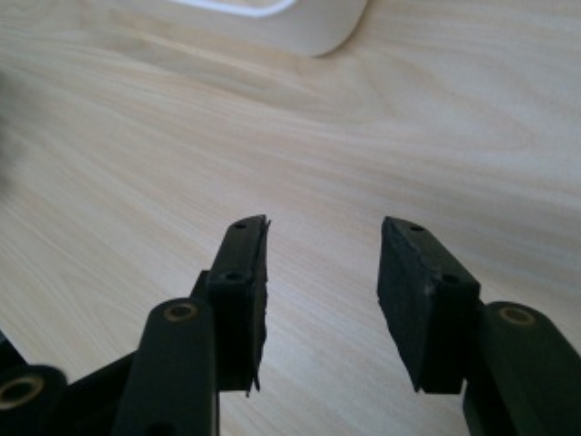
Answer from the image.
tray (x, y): column 300, row 31
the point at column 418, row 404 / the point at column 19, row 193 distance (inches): 13
